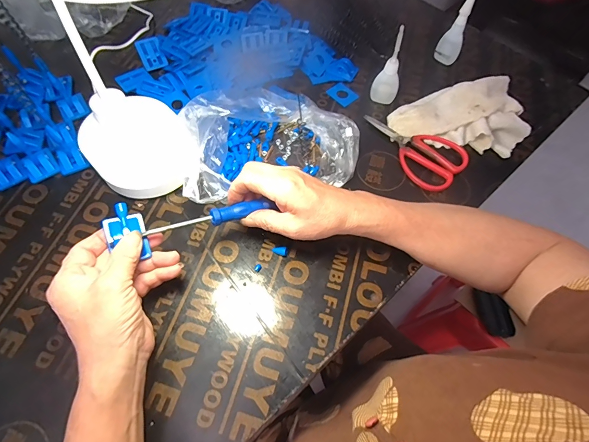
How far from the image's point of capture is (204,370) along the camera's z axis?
32.1cm

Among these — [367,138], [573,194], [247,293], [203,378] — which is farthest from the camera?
[573,194]

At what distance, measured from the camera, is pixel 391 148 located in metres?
0.46

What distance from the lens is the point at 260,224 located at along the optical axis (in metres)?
0.35

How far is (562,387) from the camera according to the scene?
0.22 metres

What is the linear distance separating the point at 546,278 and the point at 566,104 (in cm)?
33.9

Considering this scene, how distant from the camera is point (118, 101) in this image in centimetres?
41.9

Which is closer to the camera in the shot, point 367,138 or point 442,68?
point 367,138

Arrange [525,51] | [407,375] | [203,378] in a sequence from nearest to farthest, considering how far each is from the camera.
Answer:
1. [407,375]
2. [203,378]
3. [525,51]

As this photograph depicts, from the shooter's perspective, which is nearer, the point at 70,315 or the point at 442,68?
the point at 70,315

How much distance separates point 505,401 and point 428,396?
0.05 m

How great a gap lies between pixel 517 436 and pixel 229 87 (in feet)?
1.59

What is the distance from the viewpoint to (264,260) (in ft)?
1.23

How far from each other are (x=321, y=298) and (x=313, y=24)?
0.47m

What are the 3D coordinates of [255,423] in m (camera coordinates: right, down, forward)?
(-0.035, 0.182, 0.302)

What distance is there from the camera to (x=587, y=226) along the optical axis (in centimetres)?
144.0

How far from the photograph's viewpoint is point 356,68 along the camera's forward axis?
0.53 metres

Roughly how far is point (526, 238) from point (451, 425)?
0.21 m

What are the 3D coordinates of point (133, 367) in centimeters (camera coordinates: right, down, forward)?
(-12.7, 11.5, 26.6)

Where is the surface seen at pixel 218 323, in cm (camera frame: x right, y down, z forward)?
(-7.7, 10.4, 34.2)

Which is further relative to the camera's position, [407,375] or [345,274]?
[345,274]

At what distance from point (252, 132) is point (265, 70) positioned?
120mm

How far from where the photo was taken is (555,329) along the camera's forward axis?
281mm
